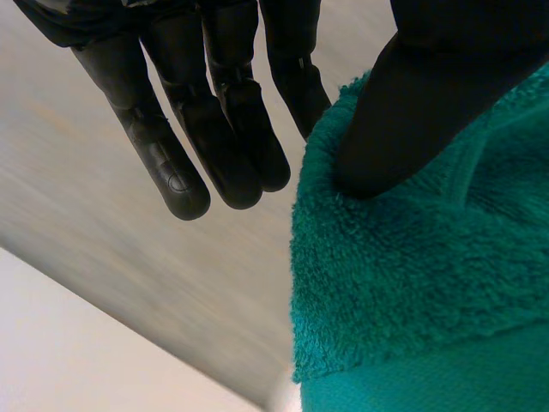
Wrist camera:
The distance between the lens and the surface at (88,93) is 55 cm.
The depth of the surface at (274,195) is 62 cm.
The z-distance from the camera to the surface at (256,252) is 62 cm.
The surface at (88,93) and the surface at (256,252) sit about 39 cm from each other.
In camera coordinates, the surface at (31,329) has a depth of 52 cm.
